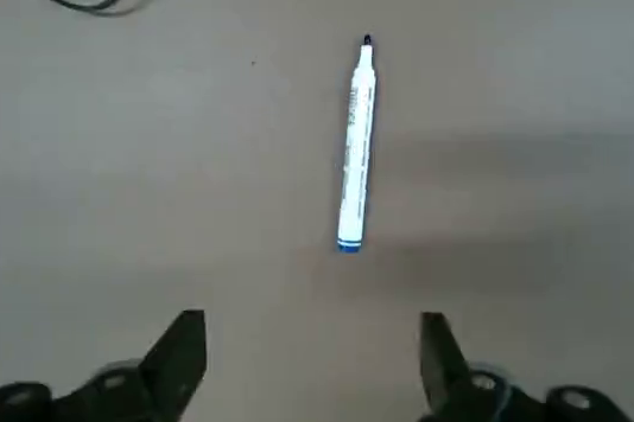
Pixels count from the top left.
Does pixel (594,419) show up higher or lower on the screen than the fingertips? lower
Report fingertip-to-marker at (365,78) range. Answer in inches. 6.9 inches
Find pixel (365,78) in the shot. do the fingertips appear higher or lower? lower
